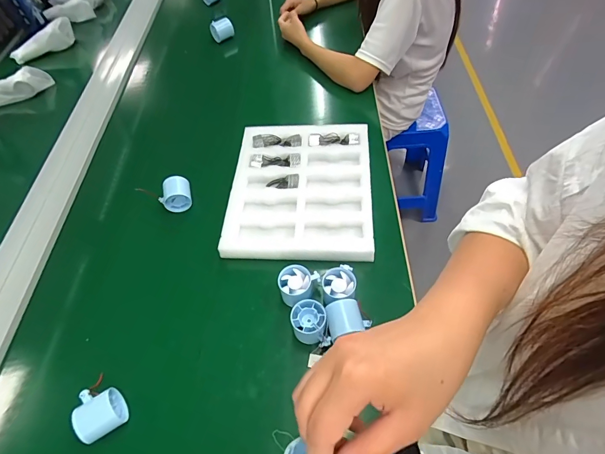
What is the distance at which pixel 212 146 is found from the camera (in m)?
1.55

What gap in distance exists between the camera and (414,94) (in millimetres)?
1159

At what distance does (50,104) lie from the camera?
1.16 metres

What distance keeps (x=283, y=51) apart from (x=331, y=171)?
0.64 m

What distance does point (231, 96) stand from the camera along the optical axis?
1.37 meters

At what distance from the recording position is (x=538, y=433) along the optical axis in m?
0.24

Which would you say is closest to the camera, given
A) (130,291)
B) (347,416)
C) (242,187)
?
(347,416)

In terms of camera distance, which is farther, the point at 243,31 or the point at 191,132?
the point at 191,132

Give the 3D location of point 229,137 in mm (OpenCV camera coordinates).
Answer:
(-298, -366, 1513)

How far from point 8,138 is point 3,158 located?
6.2 cm

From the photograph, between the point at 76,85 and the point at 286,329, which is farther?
the point at 76,85

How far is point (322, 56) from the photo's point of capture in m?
1.00

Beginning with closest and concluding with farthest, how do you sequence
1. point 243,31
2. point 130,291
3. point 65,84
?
1. point 130,291
2. point 243,31
3. point 65,84

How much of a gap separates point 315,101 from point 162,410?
1091mm

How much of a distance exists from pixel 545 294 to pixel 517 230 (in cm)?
9.1

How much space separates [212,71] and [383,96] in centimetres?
60.2

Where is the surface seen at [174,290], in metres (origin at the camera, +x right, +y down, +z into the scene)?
(-0.239, 0.118, 0.690)

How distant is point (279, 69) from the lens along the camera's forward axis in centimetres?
125.5

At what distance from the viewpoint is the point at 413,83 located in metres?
1.13

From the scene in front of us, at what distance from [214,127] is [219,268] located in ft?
3.06

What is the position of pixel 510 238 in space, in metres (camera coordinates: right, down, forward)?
(0.176, 0.010, 0.314)

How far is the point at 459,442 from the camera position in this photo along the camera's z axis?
33.1cm

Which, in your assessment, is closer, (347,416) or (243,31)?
(347,416)
